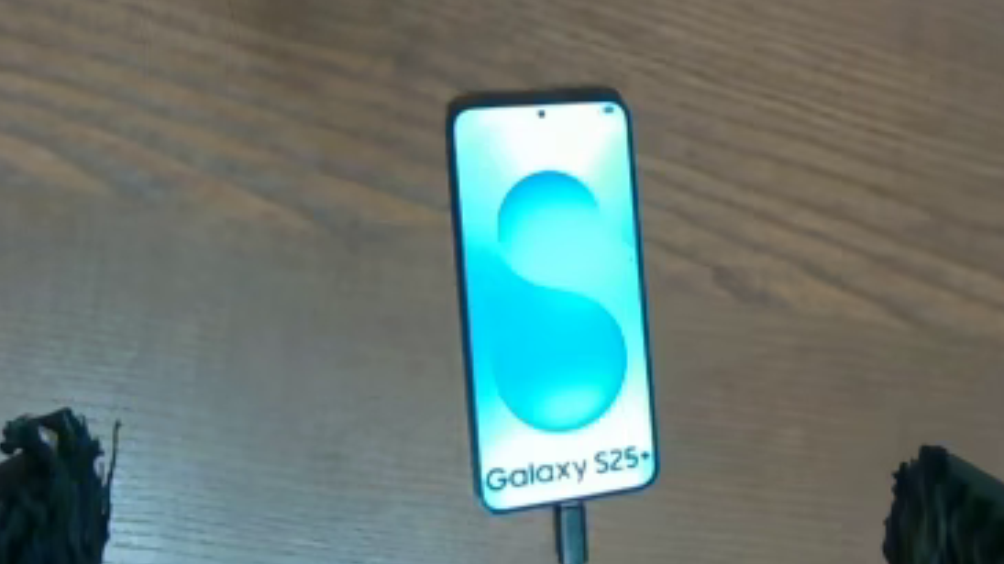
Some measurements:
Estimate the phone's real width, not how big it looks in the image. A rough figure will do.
3 inches.
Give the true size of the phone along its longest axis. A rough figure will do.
6 inches.
